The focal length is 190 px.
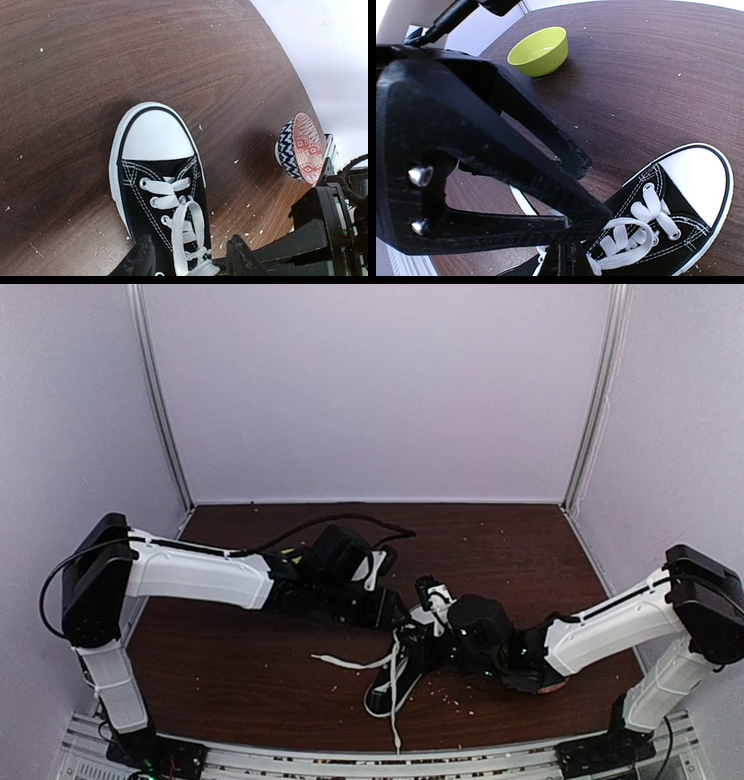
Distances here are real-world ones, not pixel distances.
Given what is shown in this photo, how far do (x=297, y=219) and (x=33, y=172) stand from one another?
22.6cm

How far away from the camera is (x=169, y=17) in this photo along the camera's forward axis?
24.6 centimetres

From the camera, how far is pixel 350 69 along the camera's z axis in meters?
0.372

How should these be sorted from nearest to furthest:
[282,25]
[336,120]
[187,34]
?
[187,34] < [282,25] < [336,120]

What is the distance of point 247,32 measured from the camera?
35.1cm

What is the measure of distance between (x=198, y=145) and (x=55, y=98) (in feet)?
0.543

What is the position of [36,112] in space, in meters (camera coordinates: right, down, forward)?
(-0.141, -0.029, 0.140)

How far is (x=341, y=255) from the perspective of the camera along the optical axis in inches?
3.08

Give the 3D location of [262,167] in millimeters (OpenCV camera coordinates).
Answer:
(113, 37, 282)

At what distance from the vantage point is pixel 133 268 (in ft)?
0.205

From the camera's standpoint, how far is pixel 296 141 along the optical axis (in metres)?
0.323

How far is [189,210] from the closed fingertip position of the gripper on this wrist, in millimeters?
60

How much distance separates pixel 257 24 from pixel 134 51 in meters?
0.350

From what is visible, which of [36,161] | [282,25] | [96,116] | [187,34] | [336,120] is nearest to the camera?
[36,161]

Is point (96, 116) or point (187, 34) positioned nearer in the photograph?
point (96, 116)

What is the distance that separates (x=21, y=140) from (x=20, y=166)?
2.4 centimetres

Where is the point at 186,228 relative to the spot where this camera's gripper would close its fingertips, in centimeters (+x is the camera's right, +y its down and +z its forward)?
(-0.3, 1.5, 5.2)

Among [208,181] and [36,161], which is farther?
[208,181]

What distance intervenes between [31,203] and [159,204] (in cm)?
11.5

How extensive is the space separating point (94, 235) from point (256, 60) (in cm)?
38.1

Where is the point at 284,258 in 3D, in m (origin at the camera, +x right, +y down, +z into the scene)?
(0.054, 0.064, 0.087)

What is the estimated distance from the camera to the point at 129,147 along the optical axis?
149mm

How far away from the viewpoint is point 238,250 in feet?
0.243

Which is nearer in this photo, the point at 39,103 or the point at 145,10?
the point at 39,103

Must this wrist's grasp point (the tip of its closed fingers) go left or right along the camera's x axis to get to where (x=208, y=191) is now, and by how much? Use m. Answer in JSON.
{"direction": "right", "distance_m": 0.021}

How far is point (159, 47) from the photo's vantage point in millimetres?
226

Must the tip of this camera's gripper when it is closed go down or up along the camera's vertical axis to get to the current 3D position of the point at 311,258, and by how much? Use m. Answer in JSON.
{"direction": "down", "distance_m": 0.021}
